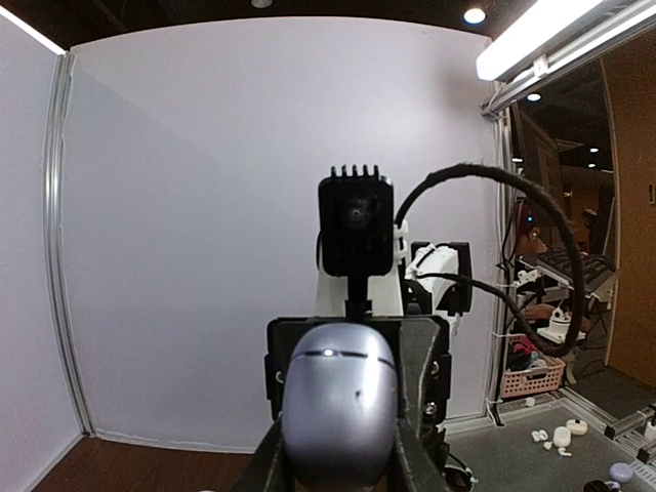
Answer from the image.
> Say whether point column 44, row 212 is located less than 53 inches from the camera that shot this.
yes
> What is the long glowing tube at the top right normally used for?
Lighting up the area.
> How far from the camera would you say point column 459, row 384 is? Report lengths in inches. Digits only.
28.9
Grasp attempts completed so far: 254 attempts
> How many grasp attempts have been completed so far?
254 attempts.
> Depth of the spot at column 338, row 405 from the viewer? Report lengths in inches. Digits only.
2.7
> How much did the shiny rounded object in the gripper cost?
I can't tell its price from the photo.
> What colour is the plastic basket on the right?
The basket is pink.
